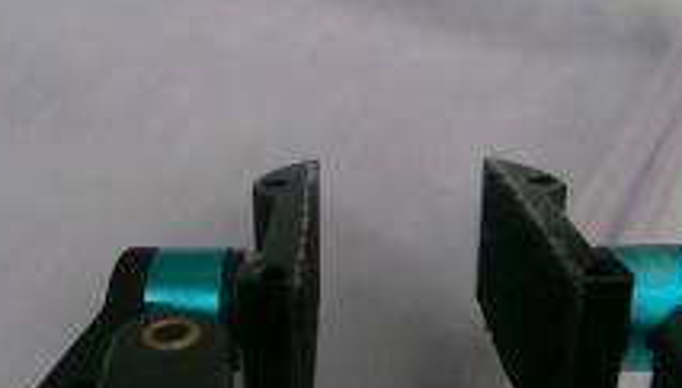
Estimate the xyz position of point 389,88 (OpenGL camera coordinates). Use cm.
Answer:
(1.2, 2.7, -17.9)

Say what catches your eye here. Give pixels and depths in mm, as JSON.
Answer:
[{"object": "cloth", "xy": [49, 133], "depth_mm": 170}]

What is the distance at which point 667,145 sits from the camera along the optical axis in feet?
0.561

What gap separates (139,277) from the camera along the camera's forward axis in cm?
8.2

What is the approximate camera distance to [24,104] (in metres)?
0.175

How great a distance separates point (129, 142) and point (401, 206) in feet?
0.222

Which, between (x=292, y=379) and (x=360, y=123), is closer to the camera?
(x=292, y=379)

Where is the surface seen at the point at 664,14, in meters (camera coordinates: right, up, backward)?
(0.091, 0.050, -0.197)

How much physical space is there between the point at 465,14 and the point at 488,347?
9.7 cm

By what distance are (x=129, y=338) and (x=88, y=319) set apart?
82mm

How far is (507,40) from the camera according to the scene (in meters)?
0.190

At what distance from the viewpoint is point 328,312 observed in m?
0.145

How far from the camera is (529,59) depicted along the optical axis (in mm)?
186

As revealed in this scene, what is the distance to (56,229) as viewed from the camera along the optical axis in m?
0.155

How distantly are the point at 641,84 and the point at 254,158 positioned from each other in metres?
0.102

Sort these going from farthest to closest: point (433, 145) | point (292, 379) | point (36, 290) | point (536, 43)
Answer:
point (536, 43)
point (433, 145)
point (36, 290)
point (292, 379)

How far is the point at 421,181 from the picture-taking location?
0.536 feet

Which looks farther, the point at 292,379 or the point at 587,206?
the point at 587,206
